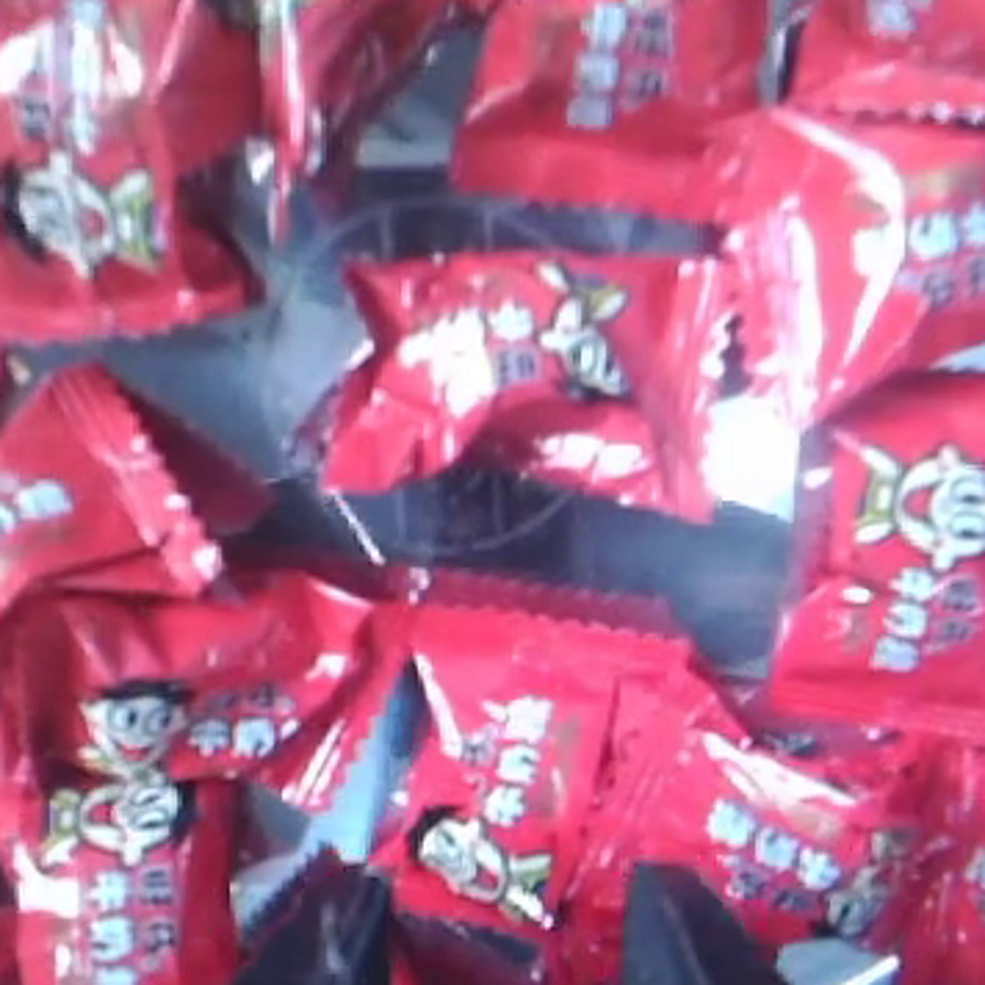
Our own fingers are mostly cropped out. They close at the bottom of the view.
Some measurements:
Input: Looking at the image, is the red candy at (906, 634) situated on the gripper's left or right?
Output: right
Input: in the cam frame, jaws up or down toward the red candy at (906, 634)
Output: up
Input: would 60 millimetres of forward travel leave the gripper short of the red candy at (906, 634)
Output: No
